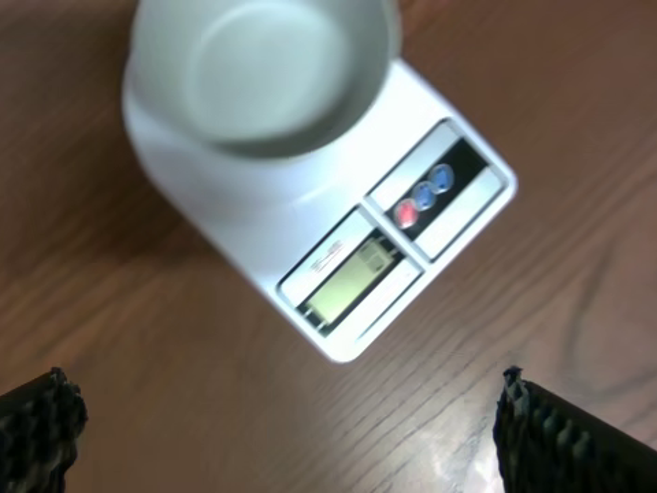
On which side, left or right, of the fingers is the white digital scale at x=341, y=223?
right

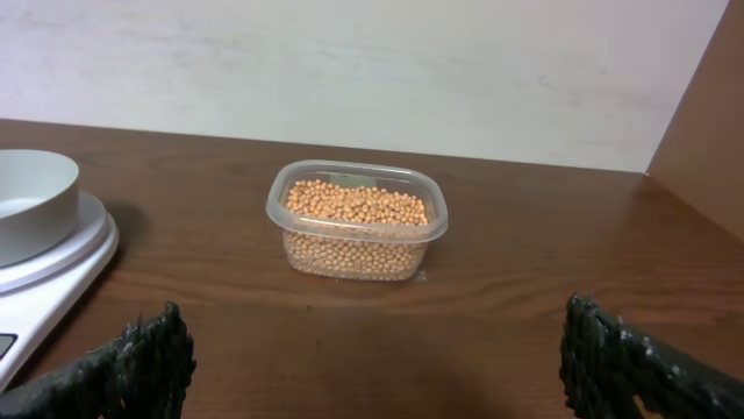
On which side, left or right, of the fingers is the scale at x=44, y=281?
left

